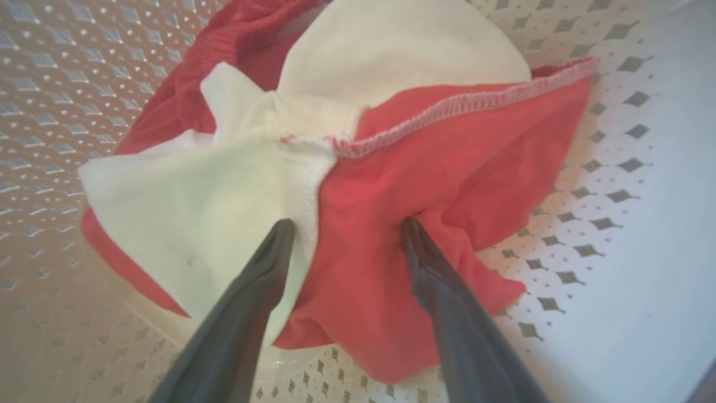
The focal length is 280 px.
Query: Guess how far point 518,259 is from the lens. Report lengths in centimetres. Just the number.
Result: 12.4
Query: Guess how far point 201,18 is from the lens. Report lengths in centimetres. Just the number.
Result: 14.1
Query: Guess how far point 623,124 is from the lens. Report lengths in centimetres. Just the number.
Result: 10.0
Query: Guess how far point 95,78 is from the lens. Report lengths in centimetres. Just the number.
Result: 12.1
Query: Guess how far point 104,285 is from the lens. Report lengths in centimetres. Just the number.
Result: 16.7
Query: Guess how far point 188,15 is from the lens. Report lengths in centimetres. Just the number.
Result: 13.4
